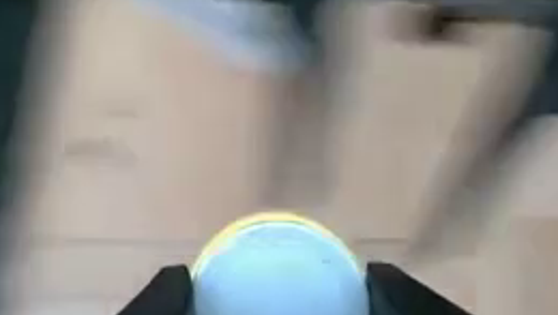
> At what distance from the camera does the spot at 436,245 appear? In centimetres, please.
41.0 centimetres
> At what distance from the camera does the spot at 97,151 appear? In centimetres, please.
44.0 centimetres
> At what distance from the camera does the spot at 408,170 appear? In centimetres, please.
43.0 centimetres
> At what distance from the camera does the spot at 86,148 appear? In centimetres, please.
44.1 centimetres
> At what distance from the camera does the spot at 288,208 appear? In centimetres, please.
42.1 centimetres
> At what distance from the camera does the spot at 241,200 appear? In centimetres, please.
42.4 centimetres
